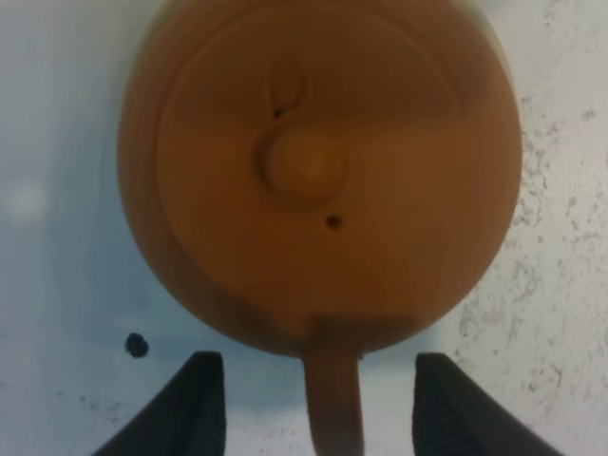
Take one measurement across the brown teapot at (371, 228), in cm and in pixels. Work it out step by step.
Physical size ≈ 7.8 cm
Edges: (131, 228), (506, 228)
Apparent size = 506 − 131 = 375 px
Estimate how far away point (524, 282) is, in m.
0.175
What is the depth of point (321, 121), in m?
0.104
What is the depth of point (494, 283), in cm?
17.5
